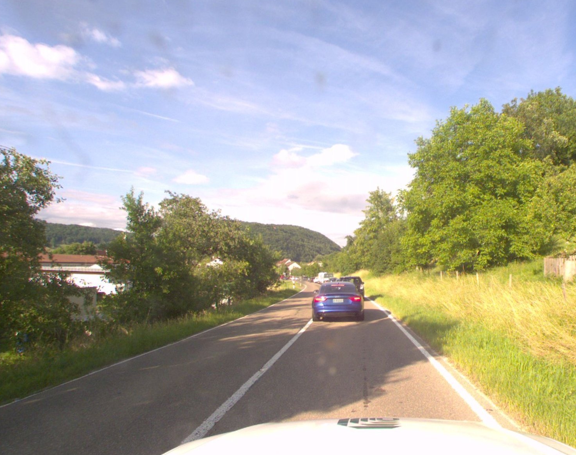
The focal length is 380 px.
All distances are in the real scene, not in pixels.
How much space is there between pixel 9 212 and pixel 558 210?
64.3ft

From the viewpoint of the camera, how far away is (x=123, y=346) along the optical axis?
8.31 meters

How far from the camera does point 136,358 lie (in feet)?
26.7

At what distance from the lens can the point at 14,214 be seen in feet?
27.3

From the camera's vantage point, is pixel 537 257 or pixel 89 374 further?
pixel 537 257

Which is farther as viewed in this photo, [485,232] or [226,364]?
[485,232]

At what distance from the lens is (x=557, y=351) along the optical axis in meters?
5.46

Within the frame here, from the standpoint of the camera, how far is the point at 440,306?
13.7 metres

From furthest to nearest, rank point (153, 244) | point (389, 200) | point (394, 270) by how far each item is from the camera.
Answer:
point (389, 200)
point (394, 270)
point (153, 244)

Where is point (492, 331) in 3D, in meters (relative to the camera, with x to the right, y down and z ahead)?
(4.68, 2.32, 7.77)

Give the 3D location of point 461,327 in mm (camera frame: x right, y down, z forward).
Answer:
(4337, 2428, 8639)

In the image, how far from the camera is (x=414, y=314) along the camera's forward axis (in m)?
12.9

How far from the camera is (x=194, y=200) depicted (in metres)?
30.4

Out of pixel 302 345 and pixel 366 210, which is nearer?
pixel 302 345

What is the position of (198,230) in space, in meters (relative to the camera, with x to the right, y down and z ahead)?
(-5.15, 0.25, 24.53)

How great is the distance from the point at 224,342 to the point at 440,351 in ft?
16.7

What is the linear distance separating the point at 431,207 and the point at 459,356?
18.6 metres

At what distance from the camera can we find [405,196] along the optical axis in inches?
984

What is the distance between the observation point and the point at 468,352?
6352 millimetres

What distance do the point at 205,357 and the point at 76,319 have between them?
8.14 meters

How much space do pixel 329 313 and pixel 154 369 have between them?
6.41 metres

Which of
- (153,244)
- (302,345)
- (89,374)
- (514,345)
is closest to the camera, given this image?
(514,345)

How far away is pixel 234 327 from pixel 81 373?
576 cm
